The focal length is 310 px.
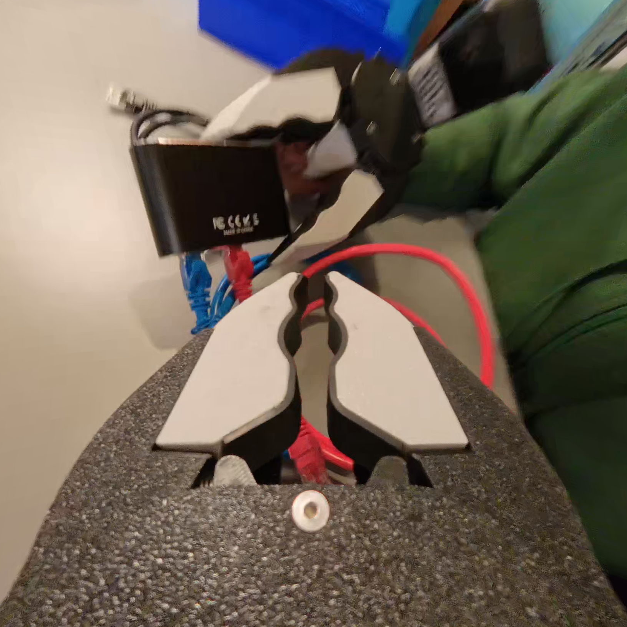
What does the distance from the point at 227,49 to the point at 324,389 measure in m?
0.48

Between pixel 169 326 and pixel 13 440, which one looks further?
pixel 169 326

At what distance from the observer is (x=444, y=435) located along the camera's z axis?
6.6 centimetres

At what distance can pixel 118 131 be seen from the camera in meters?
0.26

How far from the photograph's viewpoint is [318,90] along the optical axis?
0.576 ft

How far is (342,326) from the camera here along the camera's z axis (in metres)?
0.10

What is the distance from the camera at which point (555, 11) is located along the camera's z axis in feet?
8.66

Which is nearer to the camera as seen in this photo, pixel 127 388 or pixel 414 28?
pixel 127 388

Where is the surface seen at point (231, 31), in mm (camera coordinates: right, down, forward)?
(-112, -384, 405)

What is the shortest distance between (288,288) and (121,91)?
29.5 centimetres

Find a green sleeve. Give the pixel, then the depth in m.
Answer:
(582, 212), 0.270 m

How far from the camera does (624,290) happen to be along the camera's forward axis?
0.23 metres

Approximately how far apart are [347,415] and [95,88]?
372 millimetres

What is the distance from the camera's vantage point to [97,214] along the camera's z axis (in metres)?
0.21

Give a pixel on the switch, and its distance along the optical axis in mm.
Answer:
(208, 196), 148 mm

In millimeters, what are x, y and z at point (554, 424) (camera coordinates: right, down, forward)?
(199, 91, 259)

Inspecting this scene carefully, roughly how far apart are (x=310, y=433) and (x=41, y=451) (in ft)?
0.41

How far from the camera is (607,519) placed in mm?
221

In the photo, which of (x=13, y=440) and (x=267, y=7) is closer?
(x=13, y=440)
